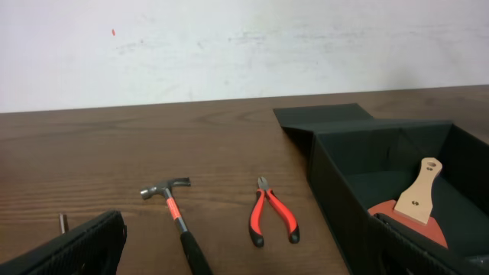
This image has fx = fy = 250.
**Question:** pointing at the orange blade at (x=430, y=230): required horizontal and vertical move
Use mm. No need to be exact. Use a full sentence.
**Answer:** For a straight-on approach to the orange blade, shift the end effector 196 mm right and 131 mm down.

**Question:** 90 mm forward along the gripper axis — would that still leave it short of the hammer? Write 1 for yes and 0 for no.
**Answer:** 1

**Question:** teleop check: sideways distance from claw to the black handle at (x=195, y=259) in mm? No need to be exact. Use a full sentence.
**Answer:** Measured left/right from the fingertips, the black handle at (x=195, y=259) sits 51 mm left.

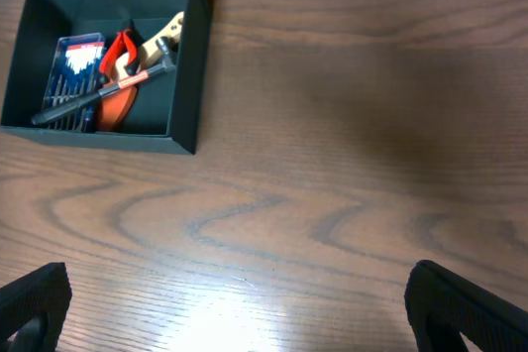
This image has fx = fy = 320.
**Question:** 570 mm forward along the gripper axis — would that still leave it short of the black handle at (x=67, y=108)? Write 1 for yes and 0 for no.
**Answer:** 0

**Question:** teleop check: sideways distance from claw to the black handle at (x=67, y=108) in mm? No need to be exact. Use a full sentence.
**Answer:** Measured left/right from the fingertips, the black handle at (x=67, y=108) sits 172 mm left.

